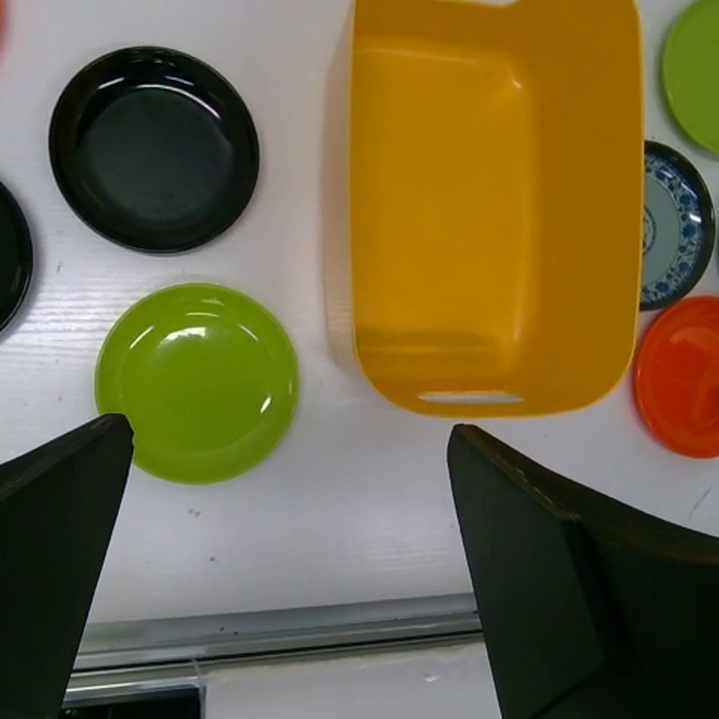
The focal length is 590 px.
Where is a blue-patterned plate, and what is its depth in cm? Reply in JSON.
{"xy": [677, 216], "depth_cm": 54.4}
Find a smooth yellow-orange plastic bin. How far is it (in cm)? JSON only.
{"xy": [498, 116], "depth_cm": 50.0}
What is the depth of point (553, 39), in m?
0.447
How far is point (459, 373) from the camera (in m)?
0.494
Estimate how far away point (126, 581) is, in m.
0.453
